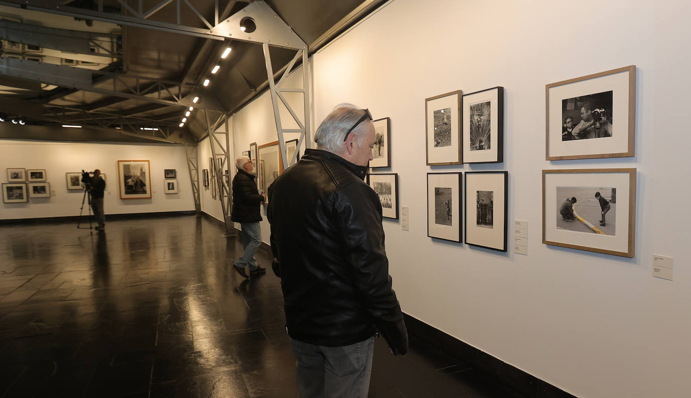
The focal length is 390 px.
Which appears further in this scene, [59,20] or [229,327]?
[59,20]

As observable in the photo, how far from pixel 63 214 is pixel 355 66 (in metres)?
15.9

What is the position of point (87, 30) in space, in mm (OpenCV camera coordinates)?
(-5188, -3390, 7855)

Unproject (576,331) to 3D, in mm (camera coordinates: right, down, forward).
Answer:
(1339, 771, 2266)

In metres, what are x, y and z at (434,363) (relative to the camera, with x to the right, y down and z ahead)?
(0.71, 1.31, 3.12)

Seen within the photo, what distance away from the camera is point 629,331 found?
2.01 metres

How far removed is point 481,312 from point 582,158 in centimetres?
136

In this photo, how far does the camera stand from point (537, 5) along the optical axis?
2.38 meters

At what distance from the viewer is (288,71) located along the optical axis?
5.27 meters

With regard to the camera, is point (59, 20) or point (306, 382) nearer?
point (306, 382)

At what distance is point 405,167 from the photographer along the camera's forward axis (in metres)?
3.70

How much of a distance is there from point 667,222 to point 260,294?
441cm

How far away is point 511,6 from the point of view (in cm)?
256

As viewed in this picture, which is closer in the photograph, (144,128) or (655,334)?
(655,334)

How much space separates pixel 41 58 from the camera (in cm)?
908

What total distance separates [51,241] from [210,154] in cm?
573

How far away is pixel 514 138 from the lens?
2.59m

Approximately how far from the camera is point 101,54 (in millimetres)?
8250

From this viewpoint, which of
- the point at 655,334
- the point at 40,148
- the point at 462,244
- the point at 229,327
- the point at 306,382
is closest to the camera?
the point at 306,382

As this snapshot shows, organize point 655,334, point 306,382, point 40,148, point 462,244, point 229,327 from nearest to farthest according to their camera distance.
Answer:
point 306,382 < point 655,334 < point 462,244 < point 229,327 < point 40,148

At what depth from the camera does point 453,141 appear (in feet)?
9.96

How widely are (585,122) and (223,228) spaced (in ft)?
37.9

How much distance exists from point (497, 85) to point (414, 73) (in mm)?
961
